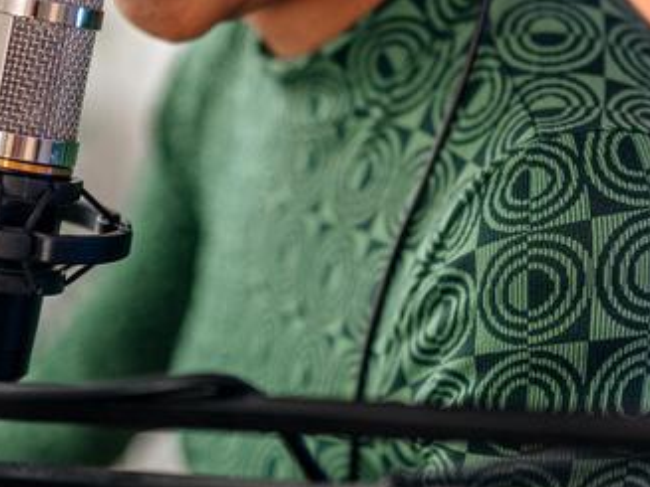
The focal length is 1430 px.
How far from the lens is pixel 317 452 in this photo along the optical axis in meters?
0.87

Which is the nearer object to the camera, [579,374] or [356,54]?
[579,374]

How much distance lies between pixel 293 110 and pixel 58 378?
13.5 inches

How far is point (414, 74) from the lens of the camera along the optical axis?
86 centimetres

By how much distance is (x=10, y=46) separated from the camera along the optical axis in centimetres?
58

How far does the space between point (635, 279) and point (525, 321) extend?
0.19ft

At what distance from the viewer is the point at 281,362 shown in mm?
917

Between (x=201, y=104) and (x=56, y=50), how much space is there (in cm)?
51

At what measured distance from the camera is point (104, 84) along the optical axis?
200 centimetres

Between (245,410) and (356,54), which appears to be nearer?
(245,410)

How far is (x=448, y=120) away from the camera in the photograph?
0.79 meters

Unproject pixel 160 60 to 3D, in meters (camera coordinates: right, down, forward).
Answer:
(-0.21, -0.24, 1.85)

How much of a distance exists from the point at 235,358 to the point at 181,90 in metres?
0.25

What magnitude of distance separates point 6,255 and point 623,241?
31 cm

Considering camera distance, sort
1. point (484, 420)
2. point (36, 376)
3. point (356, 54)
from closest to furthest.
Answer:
point (484, 420)
point (356, 54)
point (36, 376)

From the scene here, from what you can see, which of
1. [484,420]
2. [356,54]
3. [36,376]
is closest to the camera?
[484,420]

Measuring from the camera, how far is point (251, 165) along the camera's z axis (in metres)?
0.98

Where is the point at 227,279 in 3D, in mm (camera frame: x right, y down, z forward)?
(-68, 25, 1005)

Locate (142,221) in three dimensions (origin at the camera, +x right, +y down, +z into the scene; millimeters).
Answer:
(-147, -18, 1150)

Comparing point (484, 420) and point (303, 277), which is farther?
point (303, 277)

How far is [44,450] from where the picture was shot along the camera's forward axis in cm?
112

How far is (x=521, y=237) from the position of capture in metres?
0.74

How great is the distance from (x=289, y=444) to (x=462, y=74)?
0.29 meters
